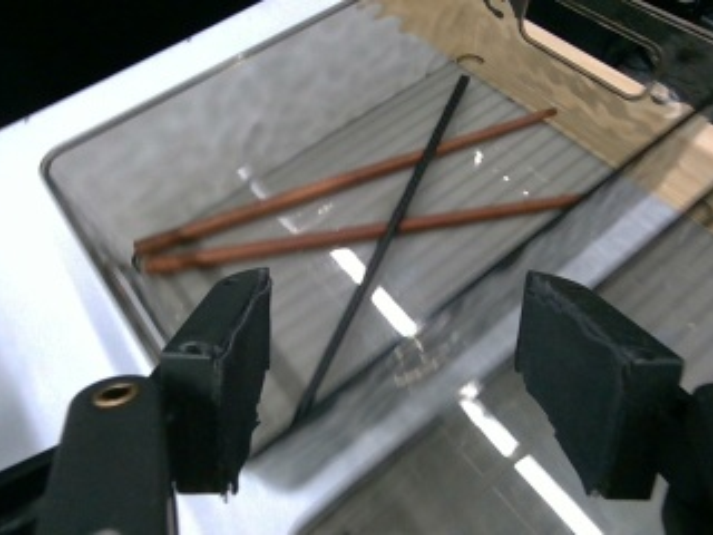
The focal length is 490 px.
real distance the point at <194, 357> to the point at <624, 99>: 272 millimeters.
the point at <698, 65>-the point at <624, 99> closer to camera: The point at <698, 65>.
measured distance the point at <183, 429> to the point at <290, 161>: 234 millimeters.
the point at <194, 357> depth (from camera): 68 millimeters.
distance from camera to the point at <219, 70>: 221 millimeters.
distance camera to the point at <290, 161>: 287 millimeters.
farther object (the point at <571, 27> | the point at <183, 429>): The point at <571, 27>.
